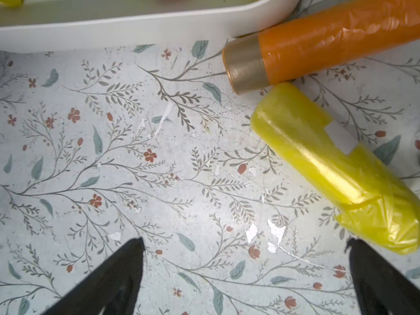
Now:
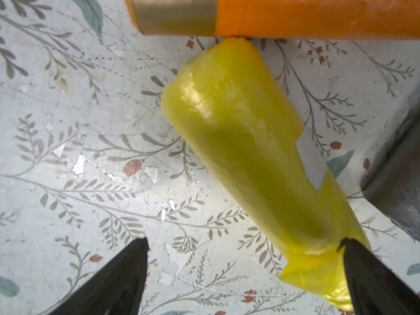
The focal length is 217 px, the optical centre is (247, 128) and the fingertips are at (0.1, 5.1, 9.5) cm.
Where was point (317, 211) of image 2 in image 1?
[350, 169]
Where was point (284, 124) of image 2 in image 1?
[314, 118]
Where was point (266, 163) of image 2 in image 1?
[308, 143]
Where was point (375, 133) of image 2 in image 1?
[417, 117]
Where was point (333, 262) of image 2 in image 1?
[375, 207]
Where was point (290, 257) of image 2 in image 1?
[341, 208]
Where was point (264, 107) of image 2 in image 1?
[299, 111]
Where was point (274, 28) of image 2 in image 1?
[298, 71]
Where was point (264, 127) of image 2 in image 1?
[301, 122]
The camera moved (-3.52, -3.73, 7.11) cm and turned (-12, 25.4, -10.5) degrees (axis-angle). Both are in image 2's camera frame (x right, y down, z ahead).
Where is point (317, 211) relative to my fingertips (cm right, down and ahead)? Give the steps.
Same point in image 1: (350, 169)
Lens distortion: small
With the camera's turn undone = (350, 169) rotated by (12, -25.4, 10.5) degrees = (242, 129)
Parallax in y = 129 - 211 = -82 px
Pixels from centre = 129 - 128 = 1 px
Depth = (focal length * move down - pixels from centre * move ahead) / parallax = (217 * (-3.73) - 1 * 7.11) / (-82) = (-809.41 - 7.11) / (-82) = -816.52 / (-82) = 10.0 cm
Right of the camera: about 3.2 cm
Down from the camera: about 3.5 cm
Offset = (right, down, depth) - fingertips = (3.2, 3.5, 10.0) - (0.1, 5.1, 9.5) = (3.1, -1.6, 0.5) cm
Between the fingers? maybe
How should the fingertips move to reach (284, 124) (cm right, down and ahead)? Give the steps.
Same point in image 1: (314, 118)
Lens distortion: small
With the camera's turn undone = (314, 118) rotated by (12, -25.4, 10.5) degrees = (221, 76)
Parallax in x = 221 - 284 = -63 px
Pixels from centre = 221 - 247 = -26 px
Depth = (focal length * move right - pixels from centre * move ahead) / parallax = (217 * (-3.52) - (-26) * 7.11) / (-63) = (-763.84 - (-184.86)) / (-63) = -578.98 / (-63) = 9.2 cm
Right of the camera = (x - centre x) * depth / focal length = (284 - 247) * 9.2 / 217 = 1.6 cm
Down from the camera = (y - centre y) * depth / focal length = (124 - 128) * 9.2 / 217 = -0.2 cm
Offset = (right, down, depth) - fingertips = (1.6, -0.2, 9.2) - (0.1, 5.1, 9.5) = (1.5, -5.3, -0.3) cm
Between the fingers? no
